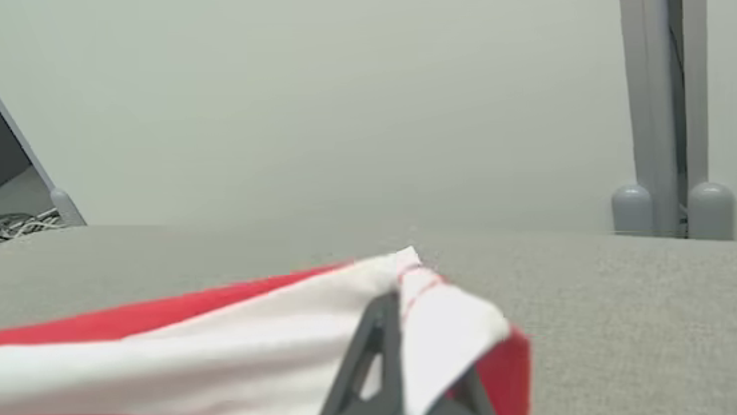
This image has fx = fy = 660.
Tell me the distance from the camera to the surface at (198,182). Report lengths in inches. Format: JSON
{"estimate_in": 38.3}
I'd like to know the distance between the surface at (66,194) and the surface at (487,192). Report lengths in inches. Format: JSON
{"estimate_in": 31.3}
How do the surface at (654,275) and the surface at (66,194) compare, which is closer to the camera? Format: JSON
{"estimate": "surface at (654,275)"}
